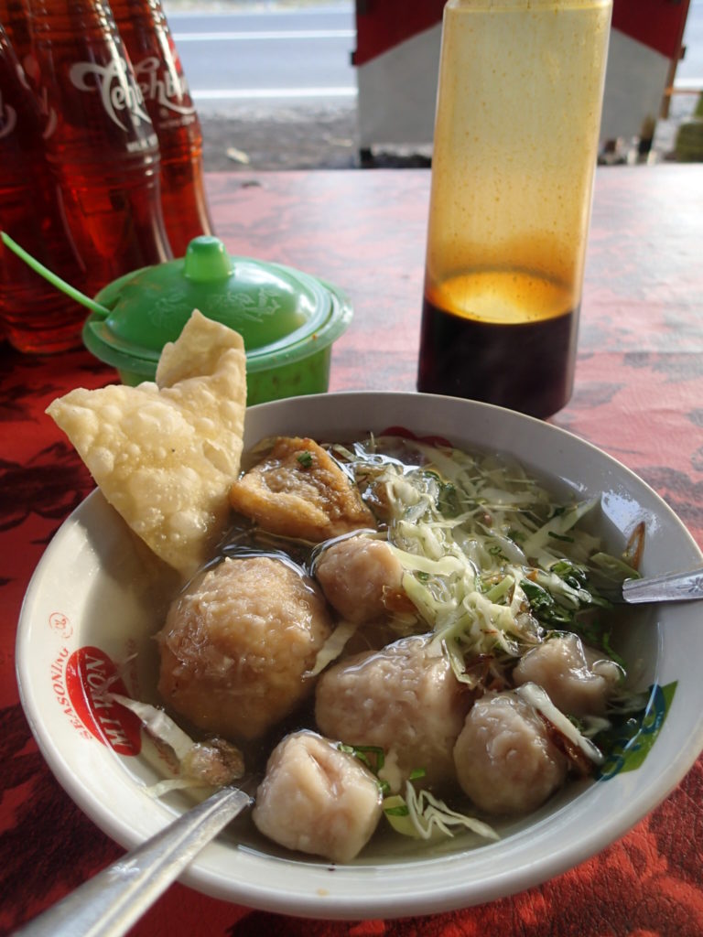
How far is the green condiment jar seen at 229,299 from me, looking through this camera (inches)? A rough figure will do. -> 14 inches
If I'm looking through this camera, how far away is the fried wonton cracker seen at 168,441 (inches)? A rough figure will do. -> 12 inches
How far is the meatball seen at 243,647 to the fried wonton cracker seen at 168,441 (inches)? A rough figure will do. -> 3 inches
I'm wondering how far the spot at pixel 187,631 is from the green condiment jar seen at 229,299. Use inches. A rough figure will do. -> 6 inches
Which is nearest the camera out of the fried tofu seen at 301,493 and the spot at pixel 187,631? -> The spot at pixel 187,631
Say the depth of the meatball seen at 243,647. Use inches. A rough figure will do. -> 11 inches
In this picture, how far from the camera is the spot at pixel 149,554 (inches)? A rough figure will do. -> 12 inches
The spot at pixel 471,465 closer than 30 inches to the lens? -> Yep
